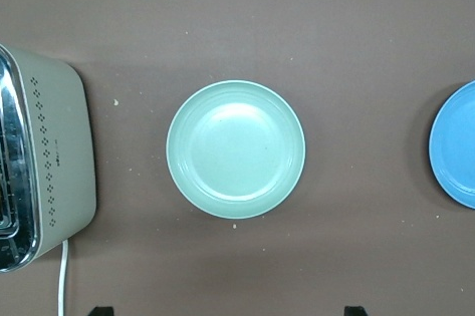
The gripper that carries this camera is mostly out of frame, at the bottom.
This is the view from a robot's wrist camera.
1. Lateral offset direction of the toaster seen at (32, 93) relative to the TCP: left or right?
Easy: left.
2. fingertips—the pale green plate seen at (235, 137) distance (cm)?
Distance is 41.8 centimetres.
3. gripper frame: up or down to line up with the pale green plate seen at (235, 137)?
It's up.
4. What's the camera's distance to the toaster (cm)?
The depth is 41.2 centimetres.
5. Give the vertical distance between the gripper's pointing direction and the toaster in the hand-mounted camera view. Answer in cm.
11.9 centimetres up in the wrist view.
